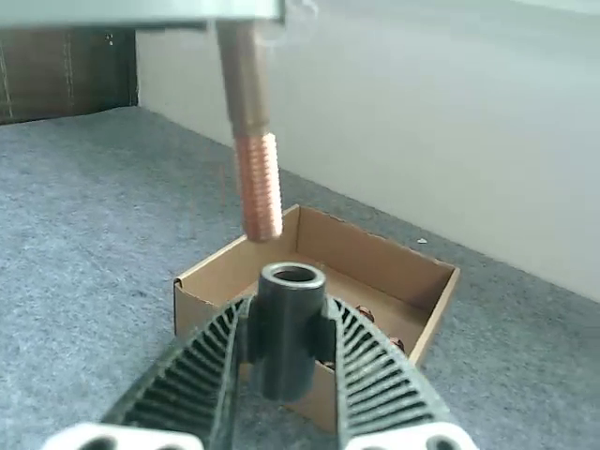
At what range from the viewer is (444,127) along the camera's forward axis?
0.44 m

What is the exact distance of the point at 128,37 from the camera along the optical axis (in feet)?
2.22

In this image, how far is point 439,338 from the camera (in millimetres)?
335

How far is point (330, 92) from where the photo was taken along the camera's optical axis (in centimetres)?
50.6

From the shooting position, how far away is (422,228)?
0.50m

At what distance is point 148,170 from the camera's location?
0.53m

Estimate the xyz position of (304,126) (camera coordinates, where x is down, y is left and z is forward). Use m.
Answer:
(-0.128, 0.008, 0.546)

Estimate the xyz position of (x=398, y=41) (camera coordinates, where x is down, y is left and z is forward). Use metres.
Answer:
(-0.189, -0.091, 0.437)

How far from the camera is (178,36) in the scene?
24.57 inches

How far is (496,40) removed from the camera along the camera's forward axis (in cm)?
38.4

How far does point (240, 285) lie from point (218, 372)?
0.25m

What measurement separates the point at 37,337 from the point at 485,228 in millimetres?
410

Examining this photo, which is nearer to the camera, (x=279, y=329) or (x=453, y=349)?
(x=279, y=329)

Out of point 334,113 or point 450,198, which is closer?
point 450,198

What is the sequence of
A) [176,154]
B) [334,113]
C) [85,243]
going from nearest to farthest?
1. [85,243]
2. [334,113]
3. [176,154]

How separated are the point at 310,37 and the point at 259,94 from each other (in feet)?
1.45

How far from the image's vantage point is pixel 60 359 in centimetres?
26.4

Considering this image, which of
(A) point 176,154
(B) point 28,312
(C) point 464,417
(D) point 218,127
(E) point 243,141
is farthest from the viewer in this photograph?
(D) point 218,127

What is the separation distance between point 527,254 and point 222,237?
31.1 centimetres

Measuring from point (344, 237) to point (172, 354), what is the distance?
286 millimetres

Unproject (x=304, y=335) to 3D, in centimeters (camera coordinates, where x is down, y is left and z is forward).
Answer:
(3.0, 0.2, 11.4)

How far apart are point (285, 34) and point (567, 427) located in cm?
47.9
